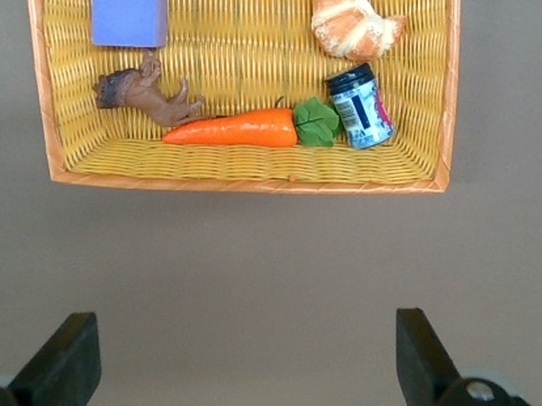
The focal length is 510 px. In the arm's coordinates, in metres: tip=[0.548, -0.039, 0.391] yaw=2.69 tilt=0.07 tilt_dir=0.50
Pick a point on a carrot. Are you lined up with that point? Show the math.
Carrot: pixel (261, 127)
Where the gripper would land: (283, 131)
Error right in the image ≈ -0.023 m
Error up in the image ≈ 0.003 m
Image right, in the arm's axes = (cos(yaw), sin(yaw)) = (cos(2.69), sin(2.69)) = (-0.900, 0.436)
Image up, in the arm's axes = (-sin(yaw), cos(yaw)) = (-0.436, -0.900)
Move = error right * image right + error up * image up = -0.023 * (-0.900, 0.436) + 0.003 * (-0.436, -0.900) = (0.019, -0.013) m
Goal = tip + move = (0.548, -0.039) + (0.019, -0.013) = (0.567, -0.052) m
Length of the move = sqrt(0.019^2 + (-0.013)^2) = 0.023 m
Lined up (within 0.02 m)? 0.023 >= 0.02, so no
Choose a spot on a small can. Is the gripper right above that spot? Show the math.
Small can: pixel (354, 91)
Where the gripper would land: (283, 131)
Error right in the image ≈ 0.069 m
Error up in the image ≈ 0.040 m
Image right, in the arm's axes = (cos(yaw), sin(yaw)) = (cos(2.69), sin(2.69)) = (-0.900, 0.436)
Image up, in the arm's axes = (-sin(yaw), cos(yaw)) = (-0.436, -0.900)
Move = error right * image right + error up * image up = 0.069 * (-0.900, 0.436) + 0.040 * (-0.436, -0.900) = (-0.080, -0.006) m
Goal = tip + move = (0.548, -0.039) + (-0.080, -0.006) = (0.468, -0.045) m
Length of the move = sqrt((-0.080)^2 + (-0.006)^2) = 0.080 m
Lined up (within 0.02 m)? 0.080 >= 0.02, so no
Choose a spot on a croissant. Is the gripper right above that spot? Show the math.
Croissant: pixel (348, 29)
Where the gripper would land: (283, 131)
Error right in the image ≈ 0.063 m
Error up in the image ≈ 0.099 m
Image right, in the arm's axes = (cos(yaw), sin(yaw)) = (cos(2.69), sin(2.69)) = (-0.900, 0.436)
Image up, in the arm's axes = (-sin(yaw), cos(yaw)) = (-0.436, -0.900)
Move = error right * image right + error up * image up = 0.063 * (-0.900, 0.436) + 0.099 * (-0.436, -0.900) = (-0.100, -0.062) m
Goal = tip + move = (0.548, -0.039) + (-0.100, -0.062) = (0.448, -0.101) m
Length of the move = sqrt((-0.100)^2 + (-0.062)^2) = 0.118 m
Lined up (within 0.02 m)? 0.118 >= 0.02, so no
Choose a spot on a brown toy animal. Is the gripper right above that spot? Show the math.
Brown toy animal: pixel (127, 88)
Where the gripper would land: (283, 131)
Error right in the image ≈ -0.156 m
Error up in the image ≈ 0.045 m
Image right, in the arm's axes = (cos(yaw), sin(yaw)) = (cos(2.69), sin(2.69)) = (-0.900, 0.436)
Image up, in the arm's axes = (-sin(yaw), cos(yaw)) = (-0.436, -0.900)
Move = error right * image right + error up * image up = -0.156 * (-0.900, 0.436) + 0.045 * (-0.436, -0.900) = (0.121, -0.109) m
Goal = tip + move = (0.548, -0.039) + (0.121, -0.109) = (0.669, -0.148) m
Length of the move = sqrt(0.121^2 + (-0.109)^2) = 0.163 m
Lined up (within 0.02 m)? 0.163 >= 0.02, so no
